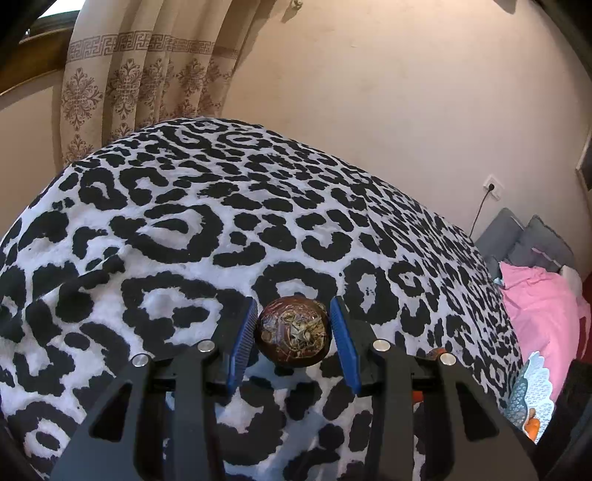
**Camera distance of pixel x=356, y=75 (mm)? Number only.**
788

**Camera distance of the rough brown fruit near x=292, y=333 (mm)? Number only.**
106

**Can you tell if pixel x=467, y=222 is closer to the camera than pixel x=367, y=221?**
no

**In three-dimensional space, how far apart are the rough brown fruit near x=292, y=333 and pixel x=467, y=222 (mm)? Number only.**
1438

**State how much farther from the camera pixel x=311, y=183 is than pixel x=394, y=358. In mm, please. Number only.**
233

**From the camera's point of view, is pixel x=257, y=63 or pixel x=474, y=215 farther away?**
pixel x=474, y=215

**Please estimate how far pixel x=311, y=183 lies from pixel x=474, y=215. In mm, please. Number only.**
1294

